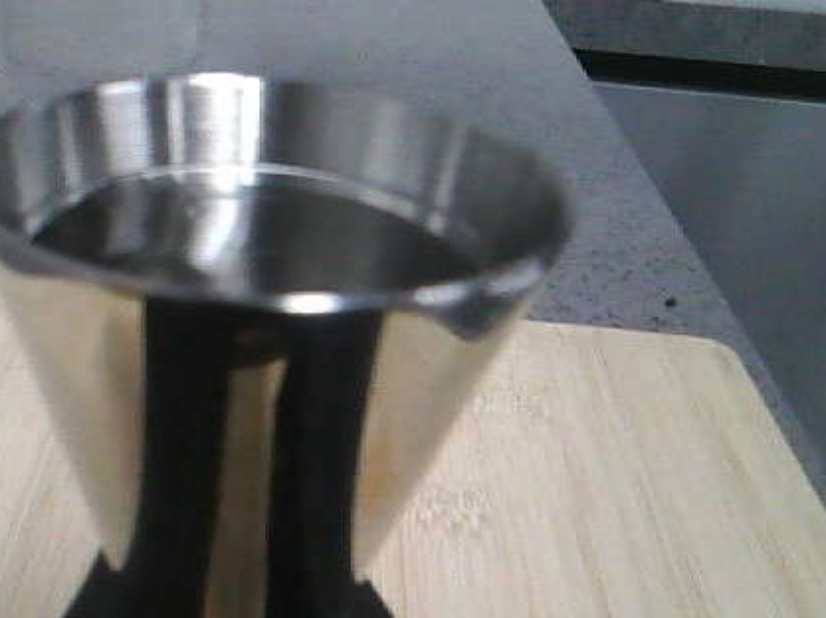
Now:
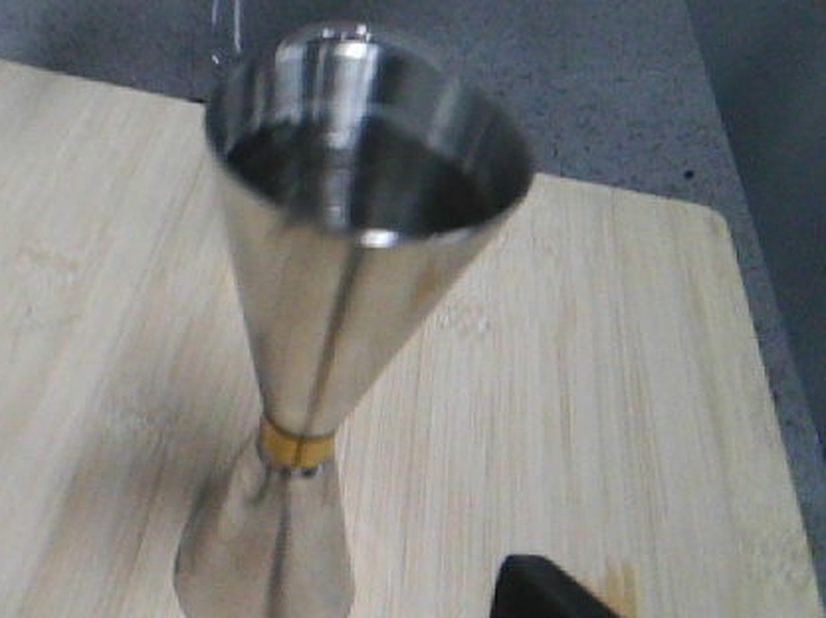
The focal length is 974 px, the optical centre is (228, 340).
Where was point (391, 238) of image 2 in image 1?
moved
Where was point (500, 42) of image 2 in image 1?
hidden
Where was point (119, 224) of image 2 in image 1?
out of view
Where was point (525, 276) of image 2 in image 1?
[517, 445]
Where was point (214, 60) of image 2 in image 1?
hidden
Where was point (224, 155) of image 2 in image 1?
moved
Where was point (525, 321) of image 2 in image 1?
[529, 506]
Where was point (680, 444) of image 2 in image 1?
out of view
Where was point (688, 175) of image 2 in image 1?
[670, 303]
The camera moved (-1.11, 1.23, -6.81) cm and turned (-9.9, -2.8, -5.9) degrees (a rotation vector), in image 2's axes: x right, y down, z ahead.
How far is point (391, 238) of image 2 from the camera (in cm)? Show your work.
Match in image 1: it moved, so can't triangulate
Depth ~ 12.8 cm
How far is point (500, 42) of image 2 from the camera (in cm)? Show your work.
Match in image 1: hidden, so can't triangulate
Depth ~ 46.7 cm
